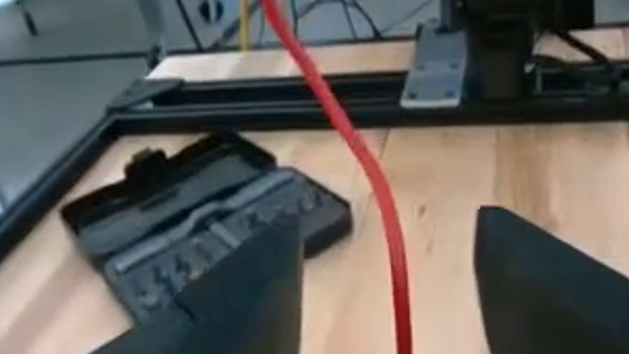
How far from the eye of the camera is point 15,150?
93.76 inches

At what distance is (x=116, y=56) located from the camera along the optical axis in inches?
117.27

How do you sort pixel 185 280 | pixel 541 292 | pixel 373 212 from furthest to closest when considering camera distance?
pixel 373 212 → pixel 185 280 → pixel 541 292

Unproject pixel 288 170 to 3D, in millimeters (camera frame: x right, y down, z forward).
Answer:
(-19, -5, 516)

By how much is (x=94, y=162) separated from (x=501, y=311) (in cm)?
57.2

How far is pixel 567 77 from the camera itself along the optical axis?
54.8 cm

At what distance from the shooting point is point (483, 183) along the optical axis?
19.24 inches

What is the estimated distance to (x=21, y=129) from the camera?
2.51 metres

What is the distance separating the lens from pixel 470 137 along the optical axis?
54.1 centimetres

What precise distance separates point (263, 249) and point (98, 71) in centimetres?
296.2

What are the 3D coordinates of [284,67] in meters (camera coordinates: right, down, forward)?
(-0.031, -0.116, 0.703)

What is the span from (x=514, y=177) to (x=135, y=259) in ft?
0.90

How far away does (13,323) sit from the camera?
1.506 ft

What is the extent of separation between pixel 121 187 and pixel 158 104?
15.4 centimetres

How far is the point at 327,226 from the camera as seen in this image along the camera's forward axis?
456 millimetres

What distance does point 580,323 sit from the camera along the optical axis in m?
0.07

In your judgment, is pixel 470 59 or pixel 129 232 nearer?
pixel 129 232

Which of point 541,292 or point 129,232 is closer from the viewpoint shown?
point 541,292

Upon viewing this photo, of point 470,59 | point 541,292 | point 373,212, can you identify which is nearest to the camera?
point 541,292

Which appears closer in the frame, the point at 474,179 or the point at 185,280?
the point at 185,280

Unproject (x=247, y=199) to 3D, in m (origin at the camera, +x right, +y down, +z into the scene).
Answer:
(-0.048, 0.016, 0.490)

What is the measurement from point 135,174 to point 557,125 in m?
0.34

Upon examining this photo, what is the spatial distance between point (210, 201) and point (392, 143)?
0.517 ft
